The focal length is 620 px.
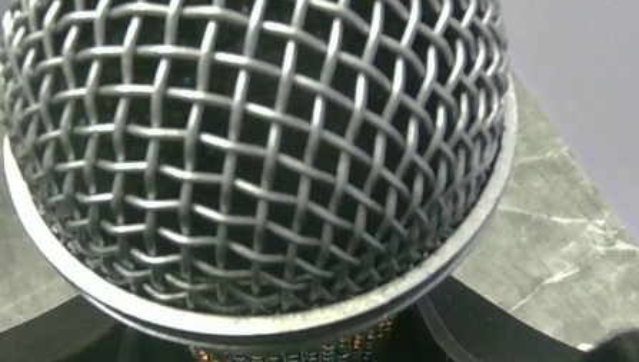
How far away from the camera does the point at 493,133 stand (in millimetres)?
72

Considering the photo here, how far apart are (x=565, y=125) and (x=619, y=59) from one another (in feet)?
0.352

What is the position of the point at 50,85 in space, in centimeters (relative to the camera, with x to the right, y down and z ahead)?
(-2.6, -0.9, 5.9)

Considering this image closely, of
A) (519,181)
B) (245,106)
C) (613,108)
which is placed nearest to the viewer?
(245,106)

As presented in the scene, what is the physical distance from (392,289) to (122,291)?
0.029m

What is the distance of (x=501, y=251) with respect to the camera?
52.7 cm

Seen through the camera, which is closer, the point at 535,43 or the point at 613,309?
the point at 613,309

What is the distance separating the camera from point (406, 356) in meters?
0.084

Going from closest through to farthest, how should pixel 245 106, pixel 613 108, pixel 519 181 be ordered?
pixel 245 106 → pixel 613 108 → pixel 519 181

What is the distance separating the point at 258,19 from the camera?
57mm

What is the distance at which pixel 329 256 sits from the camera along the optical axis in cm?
6.2

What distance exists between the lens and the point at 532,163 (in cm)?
56.4

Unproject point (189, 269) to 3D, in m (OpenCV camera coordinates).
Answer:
(-0.013, 0.009, 0.062)

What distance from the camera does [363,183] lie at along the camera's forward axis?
0.060m

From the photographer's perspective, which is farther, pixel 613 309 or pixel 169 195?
pixel 613 309

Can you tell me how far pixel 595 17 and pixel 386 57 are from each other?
48.5 centimetres

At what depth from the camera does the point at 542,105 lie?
59.2 centimetres

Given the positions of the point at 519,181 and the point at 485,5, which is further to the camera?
the point at 519,181

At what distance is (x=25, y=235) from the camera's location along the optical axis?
0.554 metres

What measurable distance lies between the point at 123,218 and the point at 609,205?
0.556m

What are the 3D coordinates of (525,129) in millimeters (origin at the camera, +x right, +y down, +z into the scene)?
(194, -49, 583)

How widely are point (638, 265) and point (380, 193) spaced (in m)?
0.528
